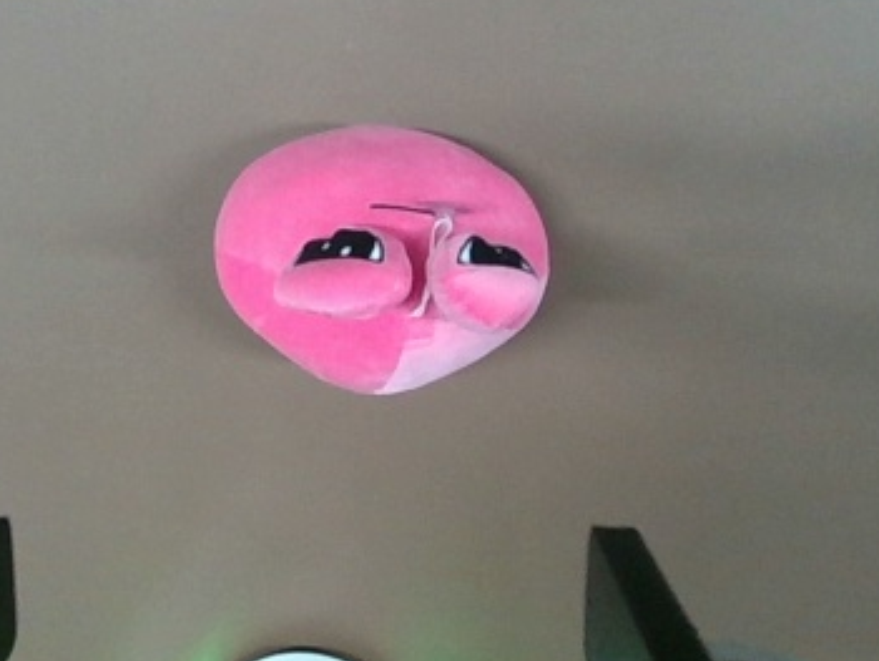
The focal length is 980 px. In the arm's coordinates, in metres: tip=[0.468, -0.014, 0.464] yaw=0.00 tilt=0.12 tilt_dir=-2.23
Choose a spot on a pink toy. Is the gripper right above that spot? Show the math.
Pink toy: at (380, 252)
Spot straight below the gripper: (386, 237)
Error right in the picture ≈ -0.002 m
Error up in the picture ≈ -0.004 m
Picture right, in the arm's axes = (cos(yaw), sin(yaw)) = (cos(0.00), sin(0.00)) = (1.000, 0.000)
Picture up, in the arm's axes = (-sin(yaw), cos(yaw)) = (0.000, 1.000)
Move = error right × picture right + error up × picture up = -0.002 × (1.000, 0.000) + (-0.004) × (0.000, 1.000) = (-0.002, -0.004) m
New position = tip + move = (0.468, -0.014) + (-0.002, -0.004) = (0.466, -0.018) m
Distance to move = √((-0.002)² + (-0.004)²) = 0.004 m
Lined up (within 0.02 m)? 0.004 < 0.02, so yes
